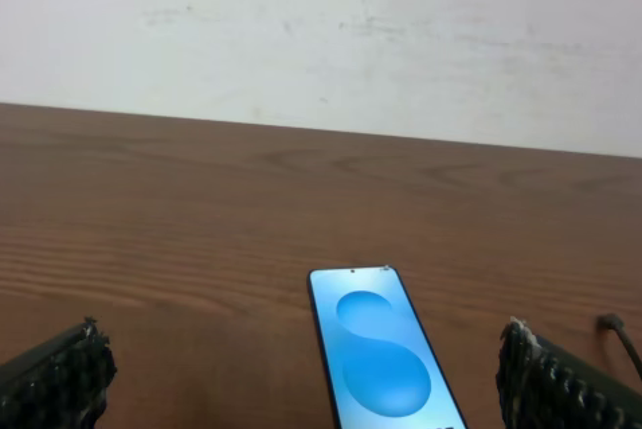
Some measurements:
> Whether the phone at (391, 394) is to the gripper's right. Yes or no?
Yes.
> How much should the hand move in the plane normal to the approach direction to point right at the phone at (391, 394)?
Right: 5.0 cm, down: 15.1 cm.
